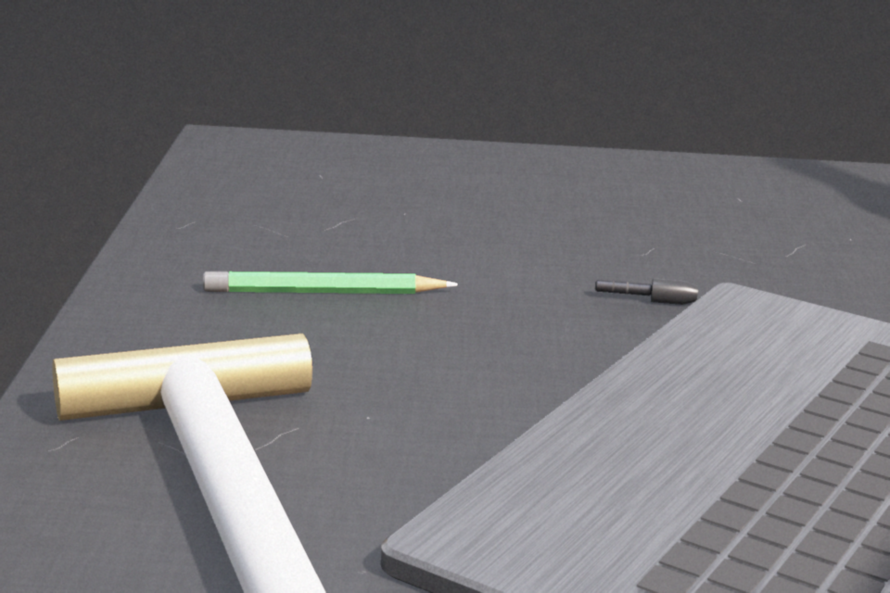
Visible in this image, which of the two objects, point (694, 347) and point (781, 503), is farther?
point (694, 347)

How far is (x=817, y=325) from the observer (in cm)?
77.2

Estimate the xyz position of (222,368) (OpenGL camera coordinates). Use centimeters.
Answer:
(-9.8, -3.1, -67.5)

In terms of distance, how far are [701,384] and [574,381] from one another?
0.061 metres

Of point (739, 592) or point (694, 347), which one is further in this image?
point (694, 347)

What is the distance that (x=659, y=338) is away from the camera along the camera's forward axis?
74.8 centimetres

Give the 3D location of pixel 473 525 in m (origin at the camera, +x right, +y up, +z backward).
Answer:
(0.011, -0.086, -0.580)

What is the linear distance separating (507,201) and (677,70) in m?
3.136

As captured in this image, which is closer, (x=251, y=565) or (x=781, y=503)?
(x=251, y=565)

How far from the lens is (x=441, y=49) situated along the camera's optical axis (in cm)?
409.2

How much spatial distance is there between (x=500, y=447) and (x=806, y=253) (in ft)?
1.034

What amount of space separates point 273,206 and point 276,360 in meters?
0.263

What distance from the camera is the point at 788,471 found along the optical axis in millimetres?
631

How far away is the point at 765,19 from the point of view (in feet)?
15.170

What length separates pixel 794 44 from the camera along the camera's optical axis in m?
4.348

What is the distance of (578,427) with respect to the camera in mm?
658

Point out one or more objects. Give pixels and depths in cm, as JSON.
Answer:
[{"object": "plug", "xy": [655, 290], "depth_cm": 81.3}, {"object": "pencil", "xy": [319, 283], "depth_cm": 80.6}]

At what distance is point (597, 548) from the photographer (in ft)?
1.870
